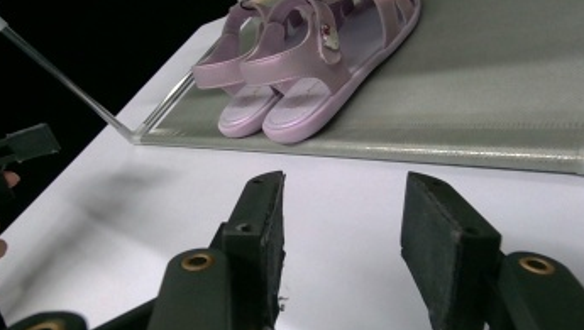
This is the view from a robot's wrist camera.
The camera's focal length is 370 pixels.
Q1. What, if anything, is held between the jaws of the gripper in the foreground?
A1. The gripper is not holding anything between its jaws.

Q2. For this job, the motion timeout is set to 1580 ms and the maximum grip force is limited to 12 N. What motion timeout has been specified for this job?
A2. The motion timeout is 1580 ms.

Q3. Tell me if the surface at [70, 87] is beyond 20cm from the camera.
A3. Yes

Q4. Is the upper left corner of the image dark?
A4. Yes, the upper left corner of the image is dark.

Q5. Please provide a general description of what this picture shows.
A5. The picture shows a pair of pale pink sandals on a grey fabric panel with a metal frame, resting on a white surface, with two dark gripper jaws open in the foreground.

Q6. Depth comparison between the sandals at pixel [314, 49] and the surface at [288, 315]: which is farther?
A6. The sandals at pixel [314, 49]

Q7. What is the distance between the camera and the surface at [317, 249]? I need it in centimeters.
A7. 19.4cm

